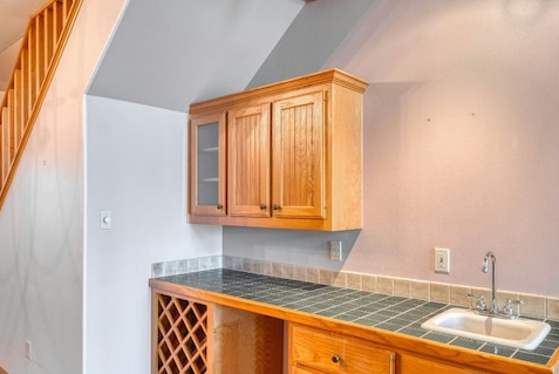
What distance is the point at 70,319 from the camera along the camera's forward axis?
2489 mm

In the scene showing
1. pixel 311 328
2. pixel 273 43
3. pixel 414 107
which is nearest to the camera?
pixel 311 328

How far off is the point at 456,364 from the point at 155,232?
6.18 feet

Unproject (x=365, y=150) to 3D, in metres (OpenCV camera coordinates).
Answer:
(0.46, -0.19, 2.43)

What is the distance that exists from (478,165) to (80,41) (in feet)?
7.15

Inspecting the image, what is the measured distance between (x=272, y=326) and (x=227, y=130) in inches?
48.3

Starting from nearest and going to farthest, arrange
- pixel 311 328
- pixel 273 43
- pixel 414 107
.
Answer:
pixel 311 328, pixel 414 107, pixel 273 43

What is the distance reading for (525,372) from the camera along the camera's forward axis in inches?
53.9

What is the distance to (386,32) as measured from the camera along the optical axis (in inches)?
94.1

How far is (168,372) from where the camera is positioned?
2590 millimetres

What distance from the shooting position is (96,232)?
8.09 feet

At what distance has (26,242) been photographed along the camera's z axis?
297 centimetres

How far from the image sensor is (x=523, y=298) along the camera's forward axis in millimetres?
1938

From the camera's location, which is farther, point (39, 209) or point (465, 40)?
point (39, 209)

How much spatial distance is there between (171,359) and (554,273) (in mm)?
2016

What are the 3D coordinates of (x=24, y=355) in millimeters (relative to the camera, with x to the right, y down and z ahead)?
(-1772, 1170, 2955)

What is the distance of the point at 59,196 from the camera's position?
264 cm

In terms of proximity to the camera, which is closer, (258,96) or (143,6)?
(143,6)

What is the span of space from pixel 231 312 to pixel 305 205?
72cm

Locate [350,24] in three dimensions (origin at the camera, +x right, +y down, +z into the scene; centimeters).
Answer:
(39, -90, 253)

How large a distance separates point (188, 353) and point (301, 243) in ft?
3.02

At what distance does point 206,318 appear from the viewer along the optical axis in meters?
2.37

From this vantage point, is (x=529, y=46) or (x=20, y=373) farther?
(x=20, y=373)
